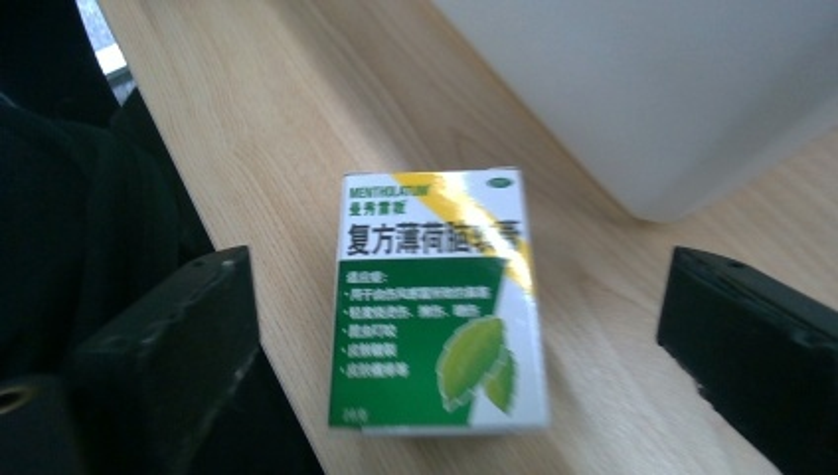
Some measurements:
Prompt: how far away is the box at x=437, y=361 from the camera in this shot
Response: approx. 9.4 cm

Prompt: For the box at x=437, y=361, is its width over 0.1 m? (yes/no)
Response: no

